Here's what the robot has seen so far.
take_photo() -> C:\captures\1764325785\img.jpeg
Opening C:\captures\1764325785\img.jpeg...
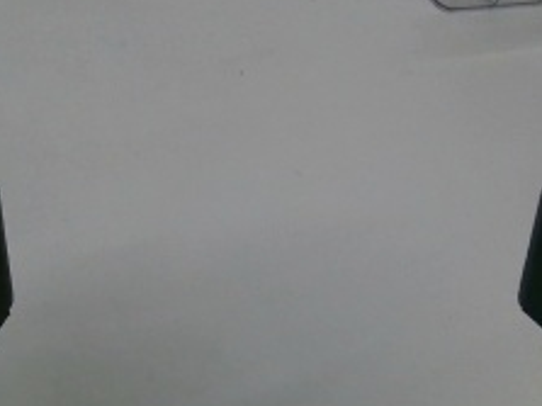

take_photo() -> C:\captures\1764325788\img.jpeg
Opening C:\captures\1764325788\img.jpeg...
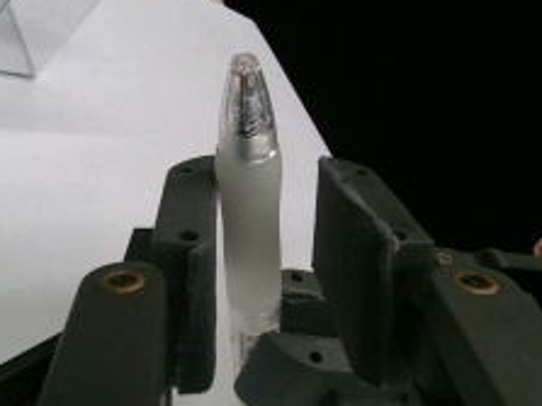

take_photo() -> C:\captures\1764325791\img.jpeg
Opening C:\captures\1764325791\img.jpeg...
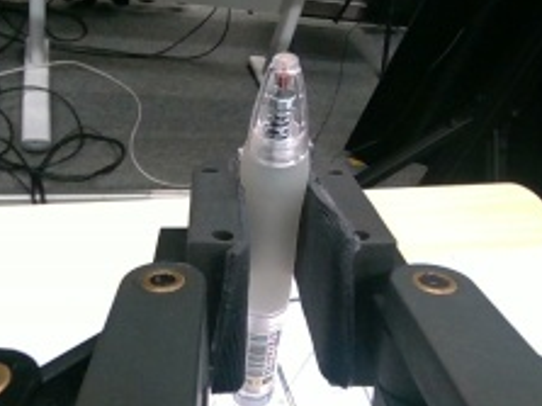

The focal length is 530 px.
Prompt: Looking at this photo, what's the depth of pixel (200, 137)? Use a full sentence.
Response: The estimated depth of pixel (200, 137) from the camera is 144.9 centimetres.

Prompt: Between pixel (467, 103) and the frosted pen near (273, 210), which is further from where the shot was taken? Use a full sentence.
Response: Of the pair the frosted pen near (273, 210) and pixel (467, 103), the one farther out is pixel (467, 103).

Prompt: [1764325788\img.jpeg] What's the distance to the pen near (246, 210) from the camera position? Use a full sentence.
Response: The range from the camera to the pen near (246, 210) is 9.8 centimetres.

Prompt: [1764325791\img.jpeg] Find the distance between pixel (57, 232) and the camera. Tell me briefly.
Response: The camera sees pixel (57, 232) at a depth of 35.2 centimetres.

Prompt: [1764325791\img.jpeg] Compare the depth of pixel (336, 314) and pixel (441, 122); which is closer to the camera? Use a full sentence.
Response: In the depth comparison of pixel (336, 314) and pixel (441, 122), the closer one is pixel (336, 314).

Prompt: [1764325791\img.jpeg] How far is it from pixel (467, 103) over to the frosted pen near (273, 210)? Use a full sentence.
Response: From pixel (467, 103) to the frosted pen near (273, 210) it is 134.8 centimetres.

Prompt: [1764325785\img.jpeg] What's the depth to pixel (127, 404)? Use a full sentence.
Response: Relative to the camera, pixel (127, 404) sits at a depth of 14.9 centimetres.

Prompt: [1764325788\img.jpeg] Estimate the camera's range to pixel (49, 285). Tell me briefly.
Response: The range from the camera to pixel (49, 285) is 21.9 centimetres.

